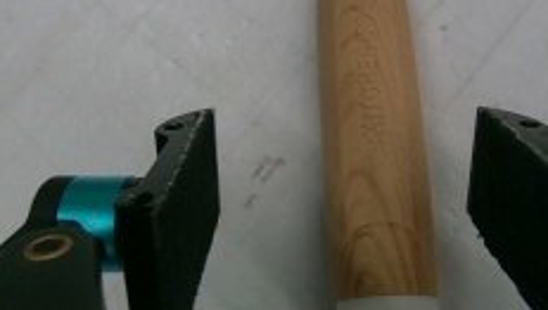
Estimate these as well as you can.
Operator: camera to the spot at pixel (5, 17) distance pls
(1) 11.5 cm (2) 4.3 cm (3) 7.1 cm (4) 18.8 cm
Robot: 4
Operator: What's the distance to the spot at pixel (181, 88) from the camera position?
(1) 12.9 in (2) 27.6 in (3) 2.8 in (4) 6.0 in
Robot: 4
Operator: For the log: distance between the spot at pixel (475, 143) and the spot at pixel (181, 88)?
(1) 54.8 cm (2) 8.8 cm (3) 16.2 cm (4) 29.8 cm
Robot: 2
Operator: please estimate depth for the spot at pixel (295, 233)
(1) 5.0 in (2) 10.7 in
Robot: 1
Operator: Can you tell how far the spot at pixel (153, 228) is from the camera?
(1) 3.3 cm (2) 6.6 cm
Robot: 2
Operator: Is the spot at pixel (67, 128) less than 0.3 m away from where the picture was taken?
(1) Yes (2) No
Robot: 1
